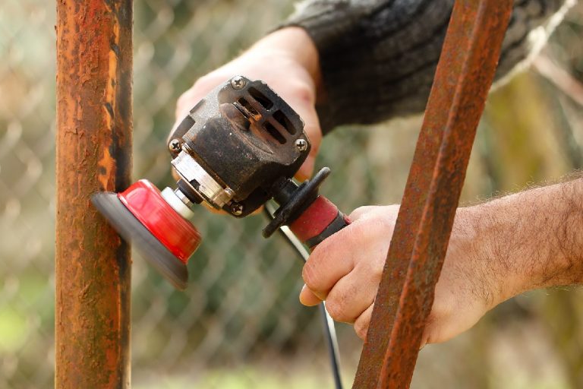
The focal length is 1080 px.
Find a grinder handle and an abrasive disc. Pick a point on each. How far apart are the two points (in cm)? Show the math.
Grinder handle: pixel (319, 222), depth ≈ 87.7 cm
Abrasive disc: pixel (140, 238), depth ≈ 77.3 cm
Gap in the image plane ≈ 13.9 cm
Depth gap = 87.7 − 77.3 = 10.4 cm
Total distance = √(gap in the image plane² + depth gap²) = √(13.9² + 10.4²) = 17.4 cm
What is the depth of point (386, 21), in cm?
128.5
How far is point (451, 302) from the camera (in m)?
0.822
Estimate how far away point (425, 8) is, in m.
1.269
